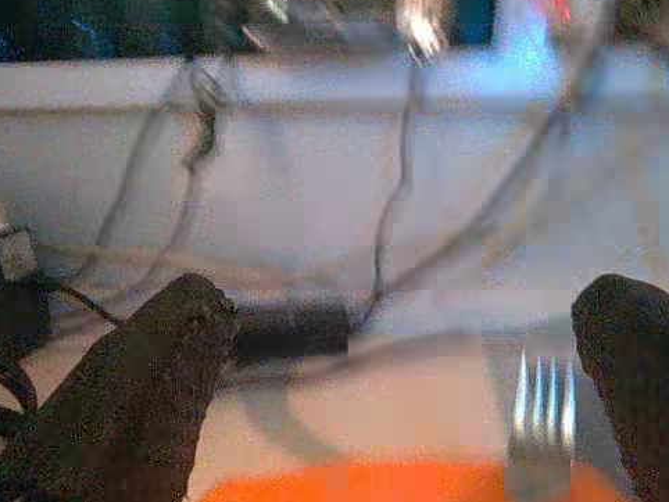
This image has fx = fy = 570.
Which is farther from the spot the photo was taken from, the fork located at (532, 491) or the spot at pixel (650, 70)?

The spot at pixel (650, 70)

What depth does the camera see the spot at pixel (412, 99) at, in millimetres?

Around 444 millimetres

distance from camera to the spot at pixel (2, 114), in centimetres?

Around 50.6 centimetres

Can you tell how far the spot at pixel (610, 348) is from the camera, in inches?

Around 3.5 inches

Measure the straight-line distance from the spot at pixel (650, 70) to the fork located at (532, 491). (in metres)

Around 0.337 metres

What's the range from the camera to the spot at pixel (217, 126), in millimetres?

Around 481 millimetres

